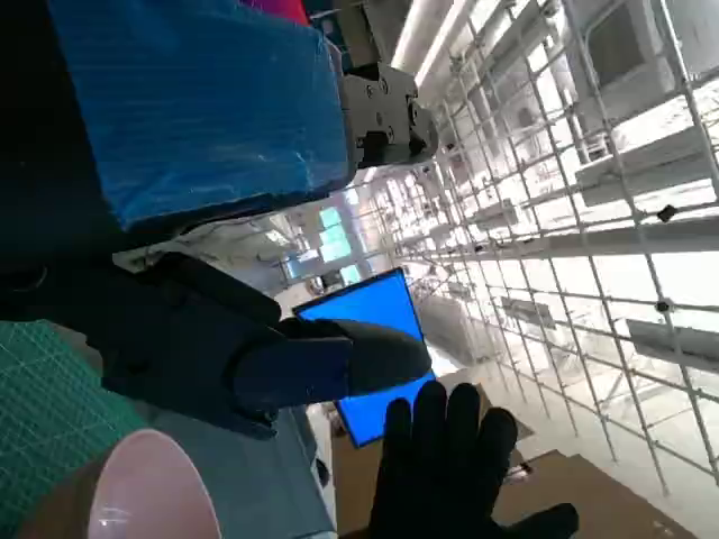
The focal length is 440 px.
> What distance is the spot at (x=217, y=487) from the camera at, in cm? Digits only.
105.7
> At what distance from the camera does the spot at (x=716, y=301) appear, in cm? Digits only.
258.2
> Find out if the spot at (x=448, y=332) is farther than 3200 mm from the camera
yes
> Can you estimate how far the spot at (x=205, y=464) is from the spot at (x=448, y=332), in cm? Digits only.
521.6
